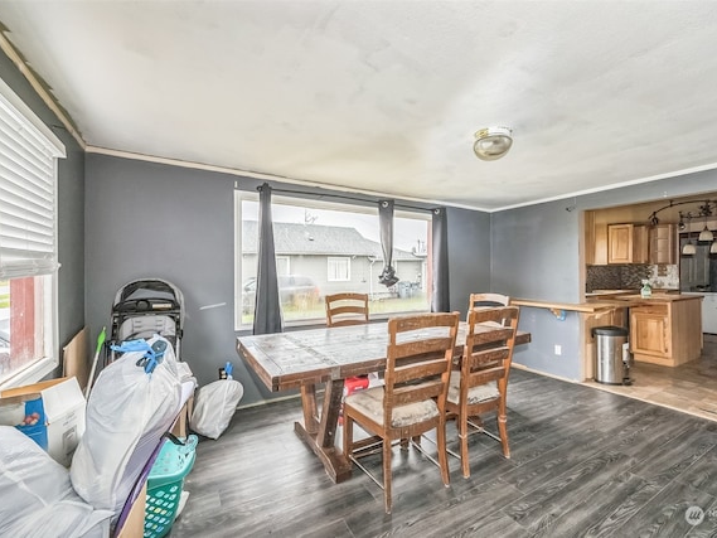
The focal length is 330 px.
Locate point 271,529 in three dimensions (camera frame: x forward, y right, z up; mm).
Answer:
(1765, -445, -1354)

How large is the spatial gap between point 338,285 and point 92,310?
2222 millimetres

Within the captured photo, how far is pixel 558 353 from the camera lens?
161 inches

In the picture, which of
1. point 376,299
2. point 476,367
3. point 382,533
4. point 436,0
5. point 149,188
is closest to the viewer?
point 436,0

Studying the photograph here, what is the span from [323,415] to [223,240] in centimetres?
189

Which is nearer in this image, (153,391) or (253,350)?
(153,391)

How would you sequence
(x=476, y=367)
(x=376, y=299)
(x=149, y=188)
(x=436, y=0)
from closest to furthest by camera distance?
(x=436, y=0)
(x=476, y=367)
(x=149, y=188)
(x=376, y=299)

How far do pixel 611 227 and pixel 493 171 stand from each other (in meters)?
3.50

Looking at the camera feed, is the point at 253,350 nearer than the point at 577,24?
No

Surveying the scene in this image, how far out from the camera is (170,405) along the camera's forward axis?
1316 mm

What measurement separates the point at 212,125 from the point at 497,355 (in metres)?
2.47

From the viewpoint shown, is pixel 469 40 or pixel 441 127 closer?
pixel 469 40

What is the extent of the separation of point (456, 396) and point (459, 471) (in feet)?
1.59

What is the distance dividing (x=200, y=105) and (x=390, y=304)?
119 inches

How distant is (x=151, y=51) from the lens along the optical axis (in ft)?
4.99

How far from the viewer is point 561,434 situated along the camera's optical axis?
104 inches

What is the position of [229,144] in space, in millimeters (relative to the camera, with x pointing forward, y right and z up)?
(2637, -981, 963)

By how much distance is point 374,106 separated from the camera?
1954 millimetres

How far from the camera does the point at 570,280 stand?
4.04m

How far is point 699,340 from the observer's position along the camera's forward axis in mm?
4831

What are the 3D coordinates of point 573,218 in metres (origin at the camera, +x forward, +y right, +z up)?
(4.03, 2.69, 0.63)

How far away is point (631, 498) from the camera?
188 centimetres

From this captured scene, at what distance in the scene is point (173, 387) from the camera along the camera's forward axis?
135cm
